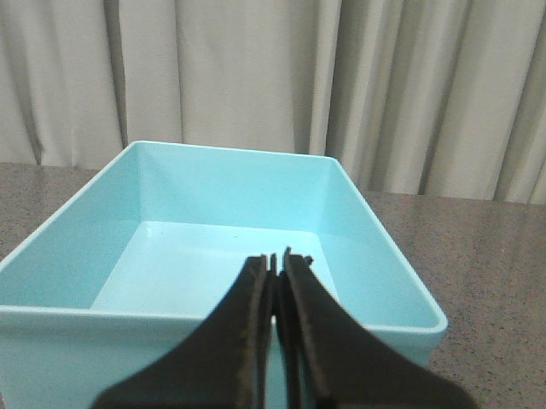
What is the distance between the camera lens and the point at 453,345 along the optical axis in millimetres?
358

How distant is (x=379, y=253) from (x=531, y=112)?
54.3cm

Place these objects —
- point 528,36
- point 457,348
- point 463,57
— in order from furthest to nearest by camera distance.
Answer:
1. point 463,57
2. point 528,36
3. point 457,348

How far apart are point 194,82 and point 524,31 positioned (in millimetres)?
504

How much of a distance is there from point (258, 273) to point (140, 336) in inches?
4.79

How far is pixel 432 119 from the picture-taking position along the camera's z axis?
2.284 ft

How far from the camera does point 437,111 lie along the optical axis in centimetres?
69.9

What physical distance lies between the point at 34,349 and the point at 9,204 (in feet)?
1.29

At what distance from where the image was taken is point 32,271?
0.26 m

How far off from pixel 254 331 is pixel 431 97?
0.67m

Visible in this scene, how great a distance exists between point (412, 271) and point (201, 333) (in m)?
0.21

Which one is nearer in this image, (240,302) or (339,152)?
(240,302)

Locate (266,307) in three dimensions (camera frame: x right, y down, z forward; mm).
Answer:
(-2, 31, 105)

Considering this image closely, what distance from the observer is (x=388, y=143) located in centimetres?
73.0

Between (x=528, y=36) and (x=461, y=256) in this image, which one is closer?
(x=461, y=256)

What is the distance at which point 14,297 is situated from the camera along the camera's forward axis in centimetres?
23.6

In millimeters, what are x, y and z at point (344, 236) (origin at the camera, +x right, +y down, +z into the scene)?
(69, 50, 409)

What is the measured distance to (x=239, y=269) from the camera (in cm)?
43.3

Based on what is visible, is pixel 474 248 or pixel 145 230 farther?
pixel 474 248

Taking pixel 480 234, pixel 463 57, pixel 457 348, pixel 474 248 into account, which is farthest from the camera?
pixel 463 57

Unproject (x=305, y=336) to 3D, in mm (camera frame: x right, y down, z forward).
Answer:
(6, 27, 75)

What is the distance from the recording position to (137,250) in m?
0.44

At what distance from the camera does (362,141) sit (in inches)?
27.90
